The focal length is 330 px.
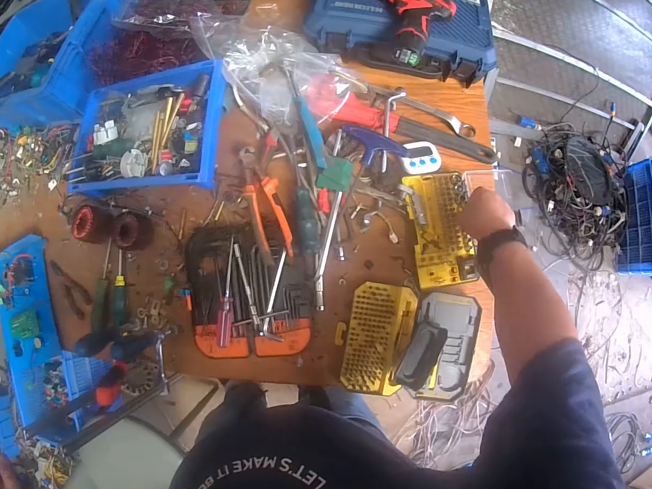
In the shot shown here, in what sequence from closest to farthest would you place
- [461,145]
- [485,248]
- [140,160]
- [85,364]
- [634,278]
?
[485,248] → [140,160] → [461,145] → [85,364] → [634,278]

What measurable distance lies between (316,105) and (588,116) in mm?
1377

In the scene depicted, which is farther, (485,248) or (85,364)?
(85,364)

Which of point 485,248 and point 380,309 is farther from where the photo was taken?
point 380,309

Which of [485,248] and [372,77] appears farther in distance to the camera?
[372,77]

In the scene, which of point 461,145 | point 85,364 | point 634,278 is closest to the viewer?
point 461,145

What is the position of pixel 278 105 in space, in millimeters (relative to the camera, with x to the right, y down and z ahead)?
(-81, -236, 526)

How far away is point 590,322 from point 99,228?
5.979ft

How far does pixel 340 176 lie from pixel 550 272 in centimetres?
118.6

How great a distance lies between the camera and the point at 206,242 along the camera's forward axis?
0.526 metres

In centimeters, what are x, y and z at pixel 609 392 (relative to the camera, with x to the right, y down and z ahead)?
(144.0, 71.7, 109.2)

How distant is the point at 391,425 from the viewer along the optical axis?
1105 millimetres

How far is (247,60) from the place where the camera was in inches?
20.50

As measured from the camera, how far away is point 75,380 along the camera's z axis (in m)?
0.849

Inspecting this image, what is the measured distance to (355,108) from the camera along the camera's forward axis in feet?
1.770

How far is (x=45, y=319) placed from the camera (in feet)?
1.705

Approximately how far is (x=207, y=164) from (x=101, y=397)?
35.6 centimetres

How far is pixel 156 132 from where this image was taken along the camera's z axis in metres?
0.486

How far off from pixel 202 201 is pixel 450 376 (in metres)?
0.519

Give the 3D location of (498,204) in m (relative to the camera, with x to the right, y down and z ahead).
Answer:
(0.244, -0.061, 0.425)

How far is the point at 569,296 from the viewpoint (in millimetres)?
1186

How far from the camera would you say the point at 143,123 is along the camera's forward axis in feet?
1.571

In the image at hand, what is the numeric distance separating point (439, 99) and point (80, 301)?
2.668 feet
